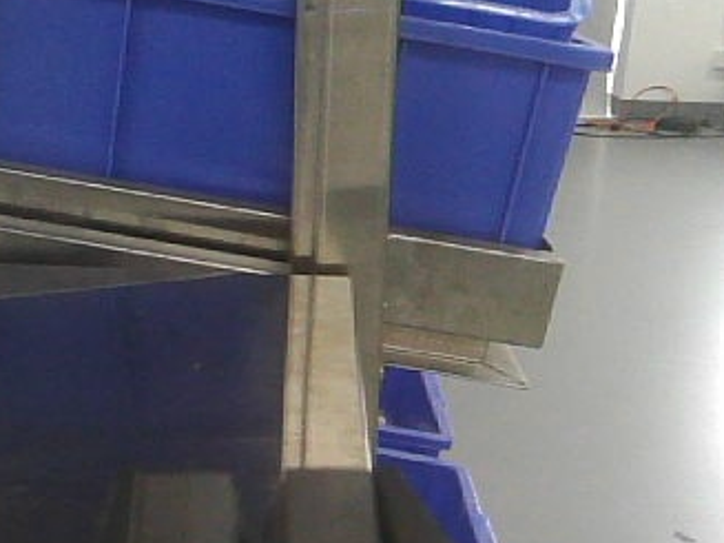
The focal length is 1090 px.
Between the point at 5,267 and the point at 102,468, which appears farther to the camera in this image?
the point at 5,267

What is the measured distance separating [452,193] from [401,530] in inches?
26.87

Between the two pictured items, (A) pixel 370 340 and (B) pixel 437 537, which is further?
(A) pixel 370 340

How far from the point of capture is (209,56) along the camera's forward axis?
2.443 ft

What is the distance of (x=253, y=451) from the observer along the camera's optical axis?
0.477 m

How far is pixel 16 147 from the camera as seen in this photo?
759mm

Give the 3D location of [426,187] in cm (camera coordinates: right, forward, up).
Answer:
(4.4, 77.9, 6.0)

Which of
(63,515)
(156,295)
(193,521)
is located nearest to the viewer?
(193,521)

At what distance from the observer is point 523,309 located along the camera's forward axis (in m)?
0.777

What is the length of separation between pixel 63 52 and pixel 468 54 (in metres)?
0.278

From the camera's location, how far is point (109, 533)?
0.347 ft

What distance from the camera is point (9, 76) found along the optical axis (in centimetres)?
74.3

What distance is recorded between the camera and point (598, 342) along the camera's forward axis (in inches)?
103.19

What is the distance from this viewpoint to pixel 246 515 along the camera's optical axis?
1.435ft

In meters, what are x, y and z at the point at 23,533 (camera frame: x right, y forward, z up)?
(-0.127, 0.403, -0.098)

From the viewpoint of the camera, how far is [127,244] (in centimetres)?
73.2

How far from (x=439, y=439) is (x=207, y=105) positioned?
720 millimetres

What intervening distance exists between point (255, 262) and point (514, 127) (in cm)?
20.2

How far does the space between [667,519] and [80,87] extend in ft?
4.654

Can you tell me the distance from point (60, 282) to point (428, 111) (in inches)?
10.88

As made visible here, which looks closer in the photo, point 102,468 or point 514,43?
point 102,468

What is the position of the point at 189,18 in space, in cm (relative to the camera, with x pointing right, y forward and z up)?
(-11.8, 73.5, 17.3)

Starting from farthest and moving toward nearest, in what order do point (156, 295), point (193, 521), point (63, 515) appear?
point (156, 295), point (63, 515), point (193, 521)
